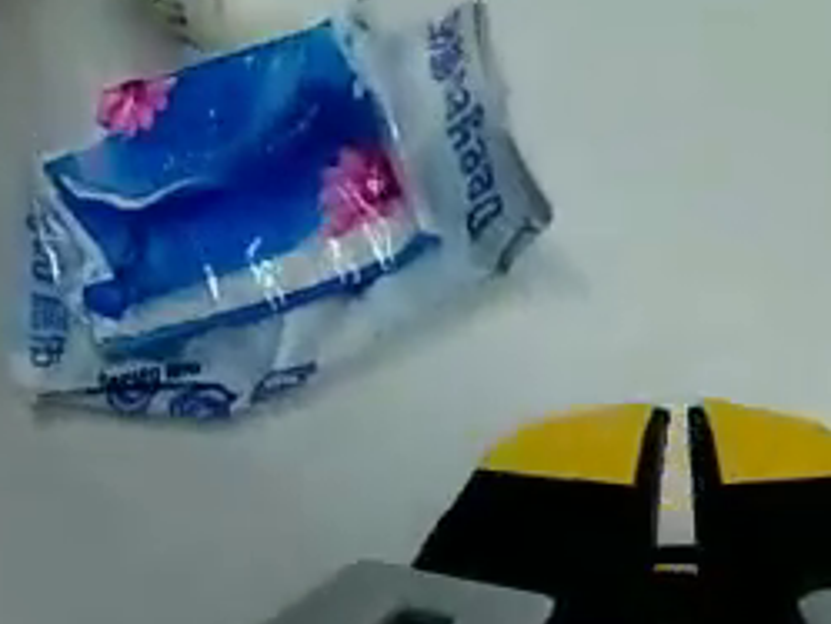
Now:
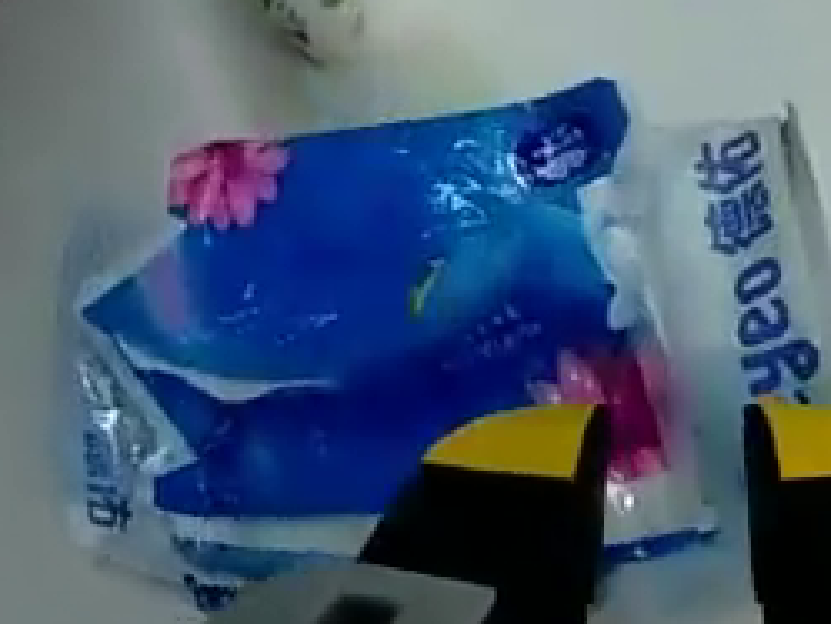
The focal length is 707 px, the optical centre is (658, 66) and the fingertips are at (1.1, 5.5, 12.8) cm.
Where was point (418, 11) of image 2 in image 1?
[261, 1]
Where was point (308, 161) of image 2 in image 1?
[189, 81]
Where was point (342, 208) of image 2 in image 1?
[210, 99]
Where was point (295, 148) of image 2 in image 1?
[181, 75]
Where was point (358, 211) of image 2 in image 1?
[220, 98]
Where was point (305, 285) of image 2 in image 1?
[187, 143]
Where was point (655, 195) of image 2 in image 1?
[401, 45]
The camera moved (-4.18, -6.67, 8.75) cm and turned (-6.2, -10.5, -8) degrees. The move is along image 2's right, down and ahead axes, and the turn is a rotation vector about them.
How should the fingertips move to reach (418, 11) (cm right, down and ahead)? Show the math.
Match in image 1: (261, 1)
Lens distortion: too large to triangulate
Depth by eye ≈ 21.4 cm
Right of the camera ≈ -7.6 cm
Down from the camera ≈ -1.7 cm
From the fingertips = (right, down, depth) - fingertips = (-7.6, -1.7, 21.4) - (1.1, 5.5, 12.8) = (-8.7, -7.2, 8.6) cm
Between the fingers? no
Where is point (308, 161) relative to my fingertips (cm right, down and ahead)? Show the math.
Match in image 1: (189, 81)
Lens distortion: too large to triangulate
Depth by eye ≈ 16.3 cm
Right of the camera ≈ -8.9 cm
Down from the camera ≈ 2.4 cm
From the fingertips = (right, down, depth) - fingertips = (-8.9, 2.4, 16.3) - (1.1, 5.5, 12.8) = (-10.0, -3.1, 3.5) cm
Between the fingers? no
